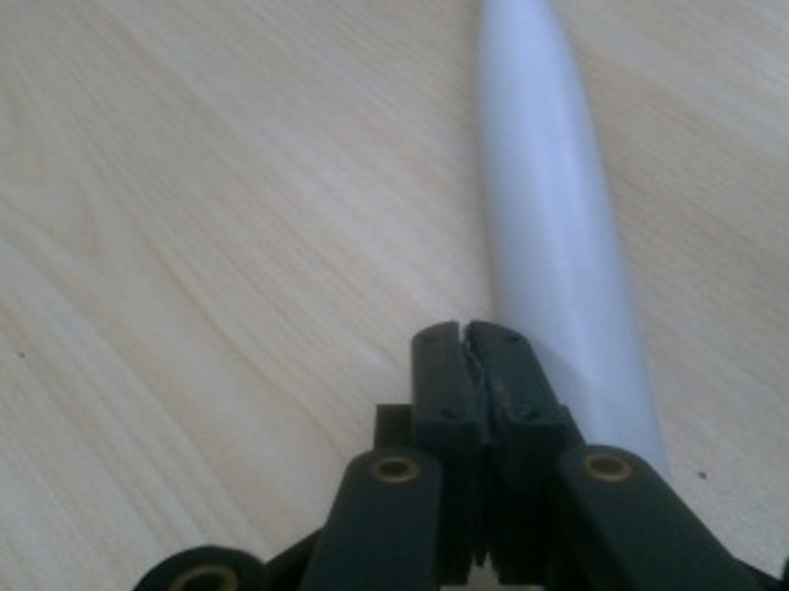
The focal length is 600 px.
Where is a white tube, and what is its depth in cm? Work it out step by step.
Location: (562, 273)
Endpoints: (493, 254), (614, 229)
Size in the image = sqrt((614 - 493)**2 + (254 - 229)**2) = 124 px
Physical size ~ 2.6 cm
Distance = focal length * physical size / size in the image = 600 * 2.6 / 124 = 12.6 cm
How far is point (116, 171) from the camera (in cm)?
15.9
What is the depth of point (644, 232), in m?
0.136
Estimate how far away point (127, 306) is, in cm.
14.3
